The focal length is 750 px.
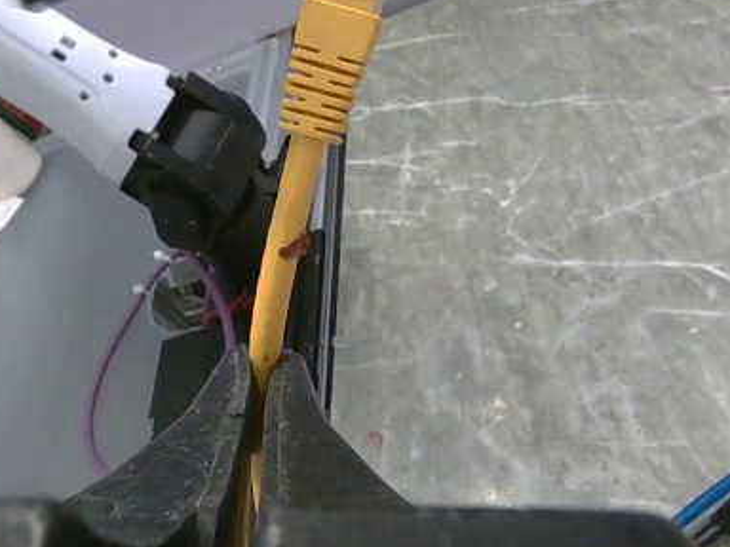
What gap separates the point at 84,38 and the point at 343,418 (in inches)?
10.61

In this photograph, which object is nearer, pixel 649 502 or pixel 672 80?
pixel 649 502

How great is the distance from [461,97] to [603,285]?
0.685 feet

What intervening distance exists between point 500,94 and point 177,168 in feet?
0.833

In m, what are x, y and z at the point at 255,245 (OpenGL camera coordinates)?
(-0.074, 0.019, -0.502)

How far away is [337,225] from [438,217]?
7.9 centimetres

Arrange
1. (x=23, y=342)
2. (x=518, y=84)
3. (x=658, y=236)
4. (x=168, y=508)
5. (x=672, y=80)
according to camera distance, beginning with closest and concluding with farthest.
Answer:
(x=168, y=508) < (x=658, y=236) < (x=672, y=80) < (x=518, y=84) < (x=23, y=342)

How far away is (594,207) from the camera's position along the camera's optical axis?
18.20 inches

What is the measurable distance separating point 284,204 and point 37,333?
0.567m

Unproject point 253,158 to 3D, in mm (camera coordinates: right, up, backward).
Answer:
(-70, 72, -465)

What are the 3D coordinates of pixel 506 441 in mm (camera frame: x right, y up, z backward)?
(73, -88, -398)

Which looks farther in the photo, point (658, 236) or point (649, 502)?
point (658, 236)

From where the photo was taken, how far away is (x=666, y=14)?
532mm

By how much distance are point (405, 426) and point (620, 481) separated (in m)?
0.117

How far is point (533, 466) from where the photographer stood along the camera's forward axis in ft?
1.262

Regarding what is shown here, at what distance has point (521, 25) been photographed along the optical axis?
59.3cm

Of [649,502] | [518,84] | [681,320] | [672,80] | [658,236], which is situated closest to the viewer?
[649,502]

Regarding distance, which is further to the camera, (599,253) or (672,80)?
(672,80)

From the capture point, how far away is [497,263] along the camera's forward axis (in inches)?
18.45

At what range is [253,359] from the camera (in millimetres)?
134

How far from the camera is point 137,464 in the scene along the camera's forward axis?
86mm

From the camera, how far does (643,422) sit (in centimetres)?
37.5

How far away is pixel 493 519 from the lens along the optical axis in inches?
1.34
